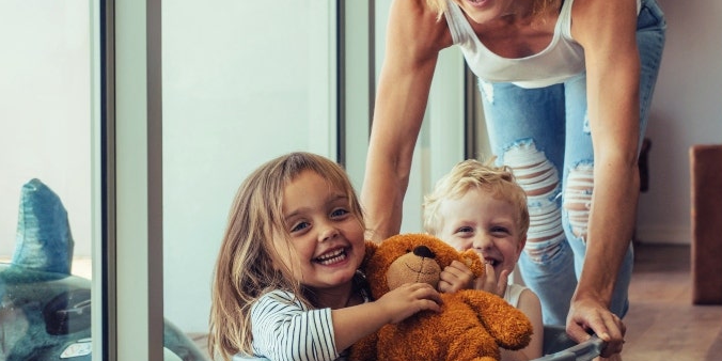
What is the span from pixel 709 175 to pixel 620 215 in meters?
2.68

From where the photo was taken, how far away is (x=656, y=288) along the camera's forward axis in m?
4.59

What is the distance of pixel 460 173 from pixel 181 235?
0.52m

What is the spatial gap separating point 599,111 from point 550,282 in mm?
472

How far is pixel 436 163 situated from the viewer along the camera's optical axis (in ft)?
11.4

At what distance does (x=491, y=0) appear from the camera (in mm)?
1582

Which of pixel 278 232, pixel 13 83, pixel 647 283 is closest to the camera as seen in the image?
pixel 278 232

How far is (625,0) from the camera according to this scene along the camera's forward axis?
5.39ft

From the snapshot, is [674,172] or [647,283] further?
[674,172]

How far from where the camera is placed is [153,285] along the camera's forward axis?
169cm

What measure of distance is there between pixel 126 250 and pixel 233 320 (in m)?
0.49

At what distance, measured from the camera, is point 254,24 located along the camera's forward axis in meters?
2.20

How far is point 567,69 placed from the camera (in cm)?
181

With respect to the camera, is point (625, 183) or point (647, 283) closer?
point (625, 183)

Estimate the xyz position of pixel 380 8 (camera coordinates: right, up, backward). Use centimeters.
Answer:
(5, 46, -290)

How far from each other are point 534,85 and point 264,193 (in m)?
0.83

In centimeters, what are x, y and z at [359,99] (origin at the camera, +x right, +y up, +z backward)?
(0, 20, -269)

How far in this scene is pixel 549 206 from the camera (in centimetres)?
197

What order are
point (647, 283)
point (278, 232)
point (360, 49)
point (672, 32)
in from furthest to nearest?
point (672, 32)
point (647, 283)
point (360, 49)
point (278, 232)

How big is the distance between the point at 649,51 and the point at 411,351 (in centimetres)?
95

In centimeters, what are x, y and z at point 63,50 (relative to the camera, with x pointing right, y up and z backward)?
(-43, 19, -161)

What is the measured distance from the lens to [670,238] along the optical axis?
6873mm

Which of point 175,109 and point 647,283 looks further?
point 647,283
